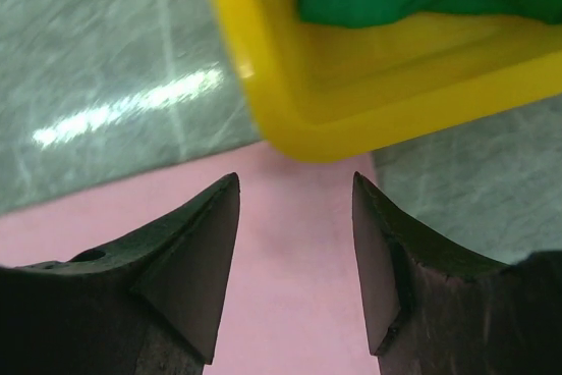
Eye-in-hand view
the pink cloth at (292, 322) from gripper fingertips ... 8.9 cm
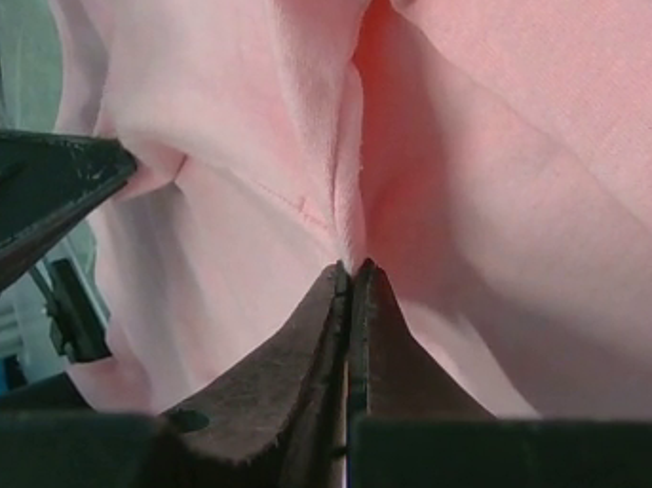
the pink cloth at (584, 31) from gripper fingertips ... 6.9 cm
